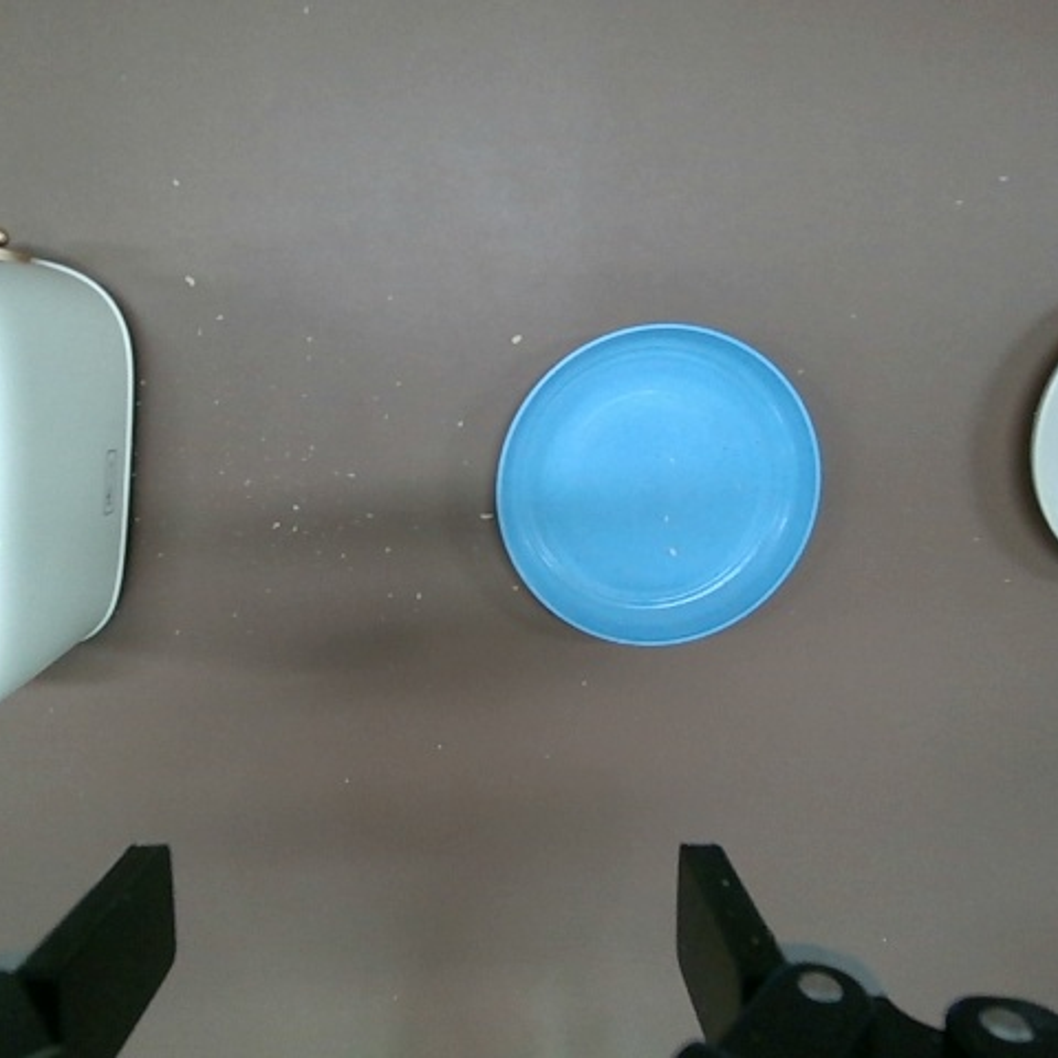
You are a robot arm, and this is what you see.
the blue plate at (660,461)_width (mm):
200
